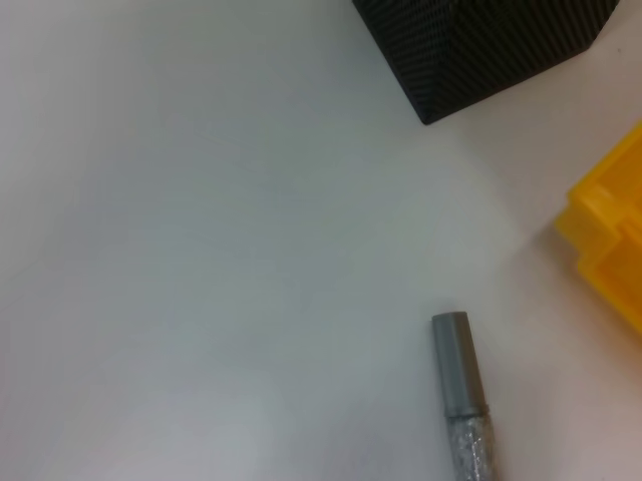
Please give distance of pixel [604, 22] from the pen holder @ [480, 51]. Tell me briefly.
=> Approximately 5.7 cm.
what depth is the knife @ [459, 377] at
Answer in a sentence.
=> It's 19.4 cm away.
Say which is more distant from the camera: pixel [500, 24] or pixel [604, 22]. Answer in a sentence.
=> Pixel [604, 22] sits farther back.
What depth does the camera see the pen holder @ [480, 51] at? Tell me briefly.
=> Roughly 19.1 cm.
